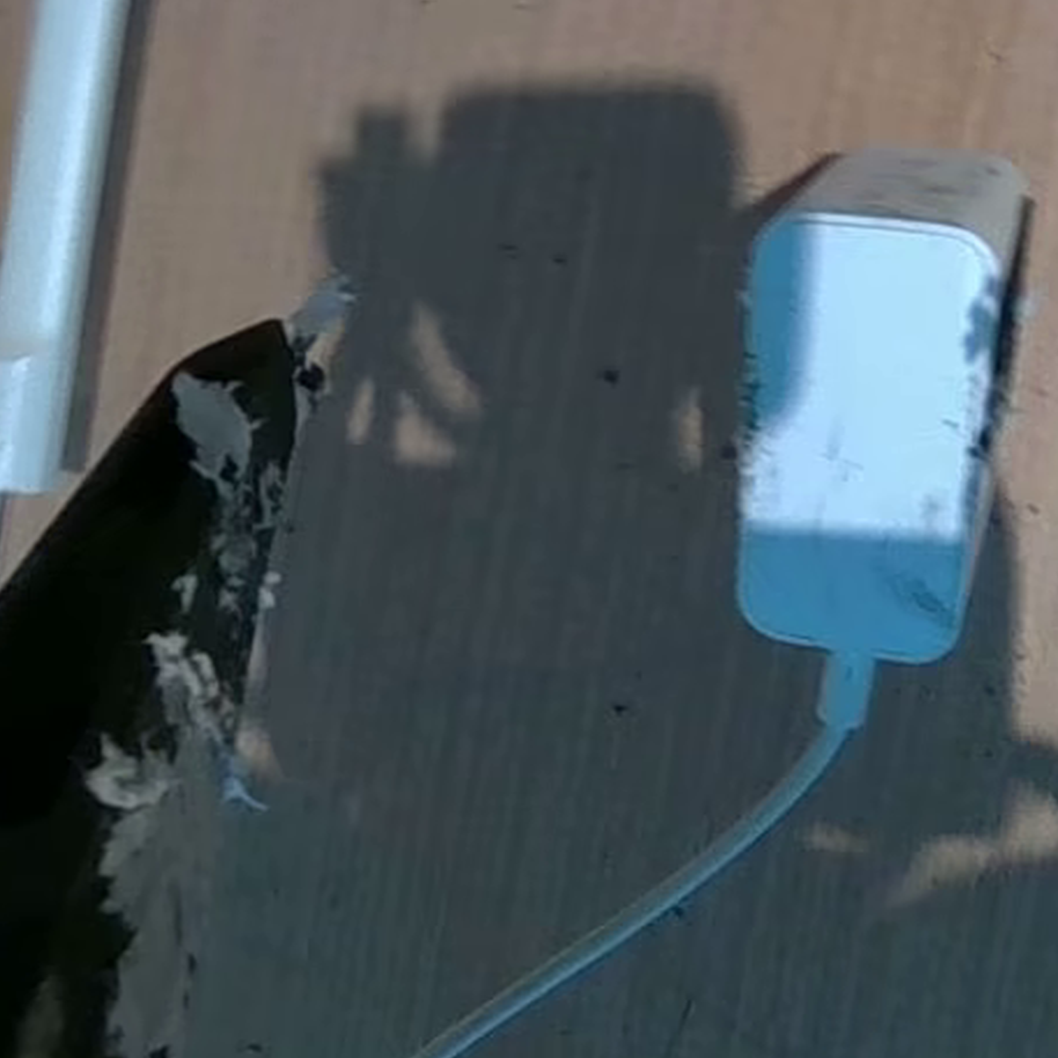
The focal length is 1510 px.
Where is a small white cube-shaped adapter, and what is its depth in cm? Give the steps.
Location: (887, 255)
Opposite edges: (746, 389), (997, 415)
Size in the image = √((997 − 746)² + (415 − 389)²) = 252 px
True size ≈ 2.7 cm
Distance = focal length × true size / size in the image = 1510 × 2.7 / 252 = 16.2 cm
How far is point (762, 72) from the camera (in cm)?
24.2
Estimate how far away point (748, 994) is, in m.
0.250
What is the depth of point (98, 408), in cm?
27.7
